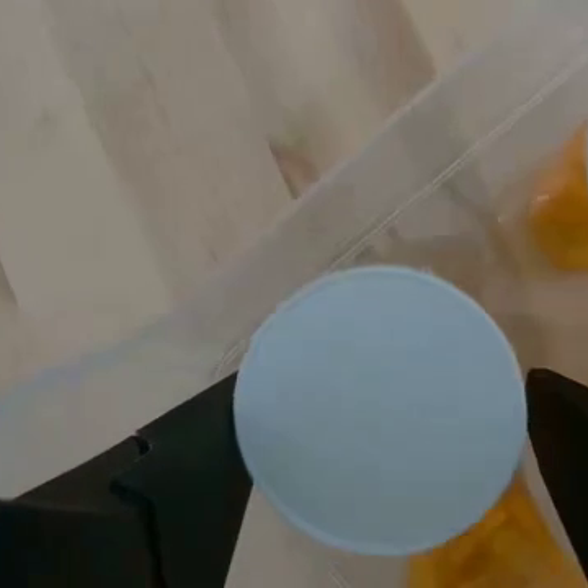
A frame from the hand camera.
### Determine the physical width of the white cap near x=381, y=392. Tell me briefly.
The estimated width of the white cap near x=381, y=392 is 1.8 in.

